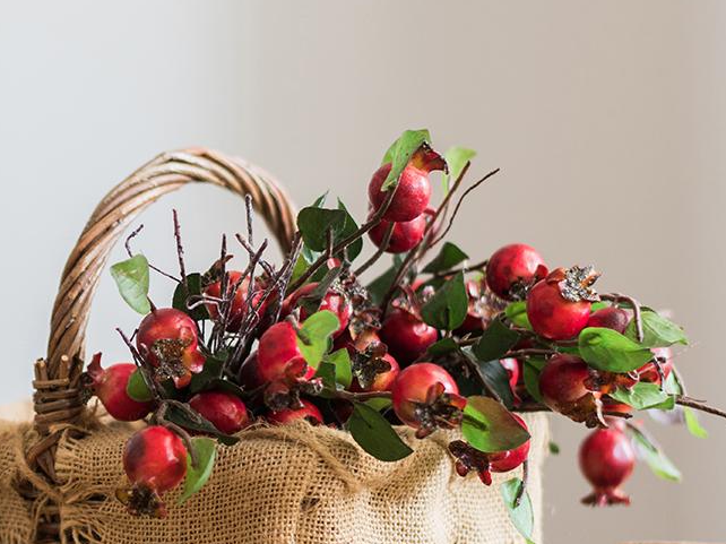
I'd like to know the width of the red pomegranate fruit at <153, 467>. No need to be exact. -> Close to 32 millimeters.
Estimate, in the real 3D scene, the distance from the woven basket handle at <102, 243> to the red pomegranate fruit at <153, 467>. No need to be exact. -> Close to 178 millimeters.
